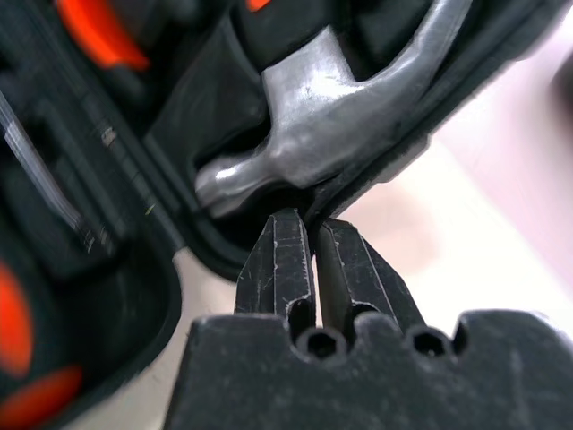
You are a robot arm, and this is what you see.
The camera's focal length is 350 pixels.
### Given 19 cm, is the point at (35, 192) nearer the camera than that? (Y/N)
Y.

### I'd like the distance from the camera to the point at (347, 143). Use cm.
Looks like 9.7 cm.

### I'm trying to tell which is farther from the camera, the point at (277, 298) or the point at (243, 74).
the point at (243, 74)

### What distance is the point at (391, 275) from the camera at in cm?
It's about 7.2 cm away.

### How far is the point at (306, 89) from where the picture was taken in cm?
Roughly 10.6 cm from the viewpoint.

### In this picture, how far from the camera is the point at (132, 322) in cm?
12.3 cm from the camera.

### Any idea how far the point at (347, 143) is from the point at (277, 298) in cm?
I'd say 5.2 cm.

### what's the real distance the point at (306, 89) to the point at (391, 275)
Use cm.
Roughly 6.2 cm in a straight line.

